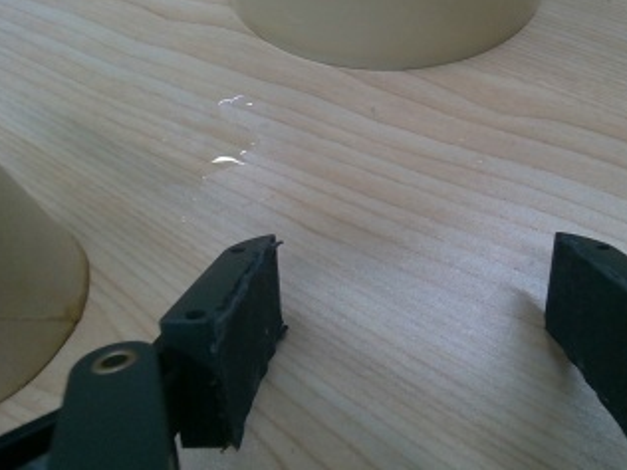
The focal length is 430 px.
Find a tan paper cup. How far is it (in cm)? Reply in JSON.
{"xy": [360, 30], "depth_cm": 14.0}
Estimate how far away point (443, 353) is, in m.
0.102
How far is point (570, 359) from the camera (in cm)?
10.1
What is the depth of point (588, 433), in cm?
9.4
